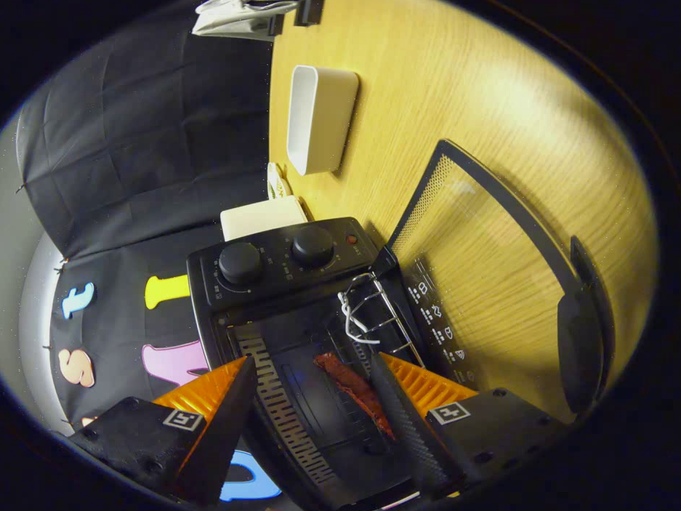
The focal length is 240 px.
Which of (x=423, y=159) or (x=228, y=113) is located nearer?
(x=423, y=159)

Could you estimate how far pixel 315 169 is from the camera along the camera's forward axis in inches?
9.49

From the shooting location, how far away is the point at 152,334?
618mm

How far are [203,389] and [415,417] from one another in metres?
0.097

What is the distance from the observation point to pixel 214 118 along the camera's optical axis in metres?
0.734

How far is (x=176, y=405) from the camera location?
0.062 meters

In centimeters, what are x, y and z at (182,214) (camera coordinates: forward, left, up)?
(93.5, 73.6, 23.6)

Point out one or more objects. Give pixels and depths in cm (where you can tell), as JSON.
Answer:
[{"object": "open toaster oven", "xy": [301, 334]}, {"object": "white rectangular tub", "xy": [319, 119], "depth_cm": 18.8}, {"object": "smaller white box", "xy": [260, 216], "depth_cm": 37.9}, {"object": "wire rack", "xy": [377, 315]}, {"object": "dark handle", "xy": [584, 334]}, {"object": "pale wooden worktop", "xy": [490, 100]}]

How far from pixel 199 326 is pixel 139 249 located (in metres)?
1.157

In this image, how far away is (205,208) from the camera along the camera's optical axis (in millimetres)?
969

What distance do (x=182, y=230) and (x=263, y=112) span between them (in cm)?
75.2

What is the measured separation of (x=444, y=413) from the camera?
6.4 cm

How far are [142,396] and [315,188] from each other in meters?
0.903

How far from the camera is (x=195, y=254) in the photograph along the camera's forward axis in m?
0.171

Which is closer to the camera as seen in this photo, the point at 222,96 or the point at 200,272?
the point at 200,272

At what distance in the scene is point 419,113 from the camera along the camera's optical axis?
0.135m

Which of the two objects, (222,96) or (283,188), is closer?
(283,188)

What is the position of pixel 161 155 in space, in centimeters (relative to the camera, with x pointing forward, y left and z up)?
(73.6, 75.8, 52.0)
